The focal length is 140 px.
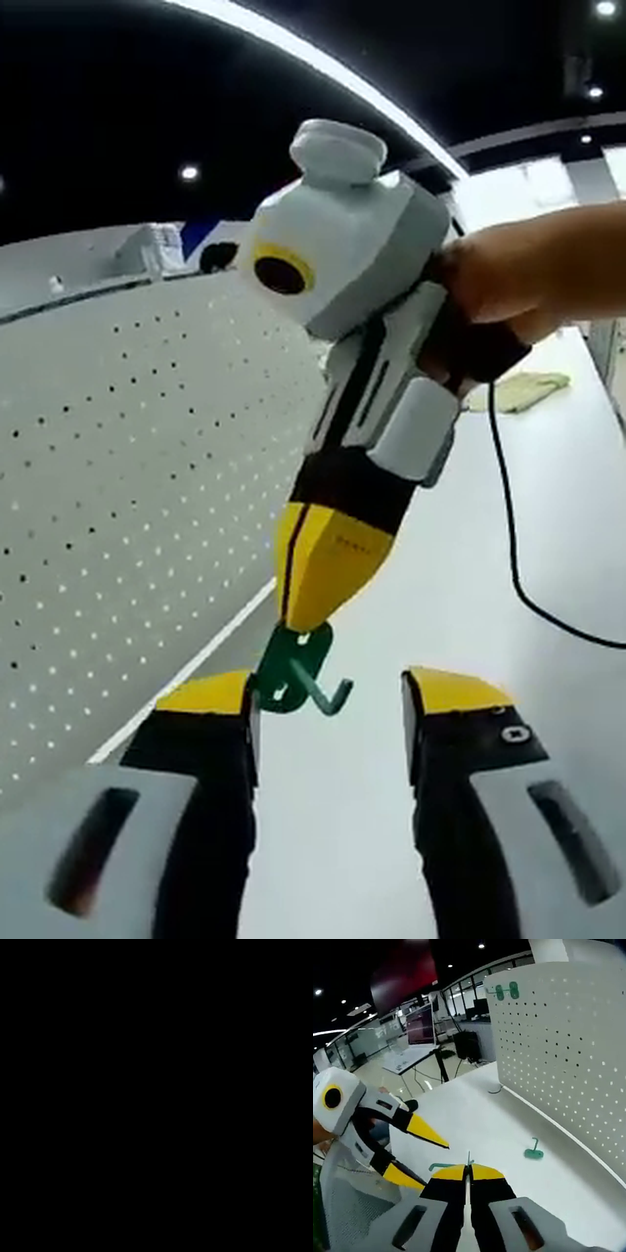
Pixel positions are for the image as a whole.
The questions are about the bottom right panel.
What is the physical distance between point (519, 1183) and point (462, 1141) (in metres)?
0.176

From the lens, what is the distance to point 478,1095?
1.551ft

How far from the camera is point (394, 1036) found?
488.0cm

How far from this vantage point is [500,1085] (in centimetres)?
49.3

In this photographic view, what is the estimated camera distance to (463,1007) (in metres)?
4.553

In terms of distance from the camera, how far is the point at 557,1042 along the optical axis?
217 millimetres

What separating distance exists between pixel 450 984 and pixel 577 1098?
6109 millimetres

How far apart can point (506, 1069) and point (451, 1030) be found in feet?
15.655

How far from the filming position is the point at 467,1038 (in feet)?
8.072

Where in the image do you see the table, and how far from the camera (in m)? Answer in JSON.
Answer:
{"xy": [478, 1128], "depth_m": 0.359}

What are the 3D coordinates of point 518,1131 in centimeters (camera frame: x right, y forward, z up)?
(12.2, 32.3, -9.0)

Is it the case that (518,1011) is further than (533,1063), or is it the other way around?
(533,1063)

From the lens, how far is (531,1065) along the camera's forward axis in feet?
1.027

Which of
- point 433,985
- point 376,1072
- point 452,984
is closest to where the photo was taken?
point 433,985

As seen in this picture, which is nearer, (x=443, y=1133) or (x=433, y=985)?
(x=443, y=1133)

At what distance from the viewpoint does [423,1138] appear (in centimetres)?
12.9

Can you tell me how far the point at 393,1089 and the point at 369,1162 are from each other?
287.1cm

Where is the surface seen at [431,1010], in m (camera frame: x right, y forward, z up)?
(-0.187, 0.573, 0.426)
